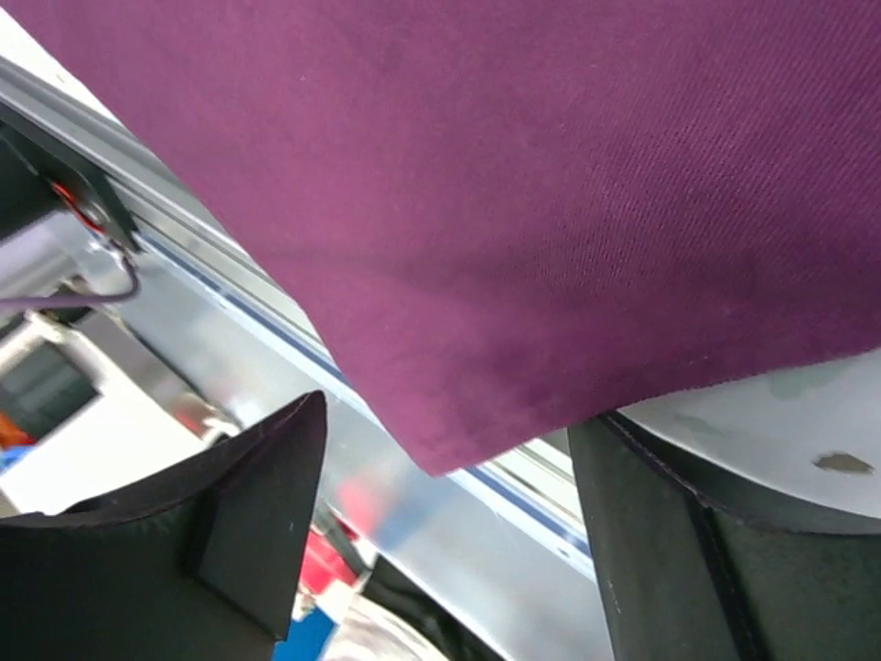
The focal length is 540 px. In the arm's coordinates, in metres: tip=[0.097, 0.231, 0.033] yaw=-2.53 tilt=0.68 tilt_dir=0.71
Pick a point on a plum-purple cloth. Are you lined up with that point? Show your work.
Plum-purple cloth: at (540, 214)
Where the gripper would land, going straight down: (486, 360)
Error right in the picture ≈ 0.009 m
Error up in the picture ≈ 0.058 m
Picture right, in the arm's axes = (cos(yaw), sin(yaw)) = (cos(-2.53), sin(-2.53)) = (-0.819, -0.574)
Picture up, in the arm's axes = (-sin(yaw), cos(yaw)) = (0.574, -0.819)
Move = error right · picture right + error up · picture up = 0.009 · (-0.819, -0.574) + 0.058 · (0.574, -0.819) = (0.026, -0.053) m
Goal = tip + move = (0.097, 0.231) + (0.026, -0.053) = (0.123, 0.178) m
Length of the move = √(0.026² + (-0.053)²) = 0.059 m
Lined up (within 0.02 m)? 0.059 ≥ 0.02, so no
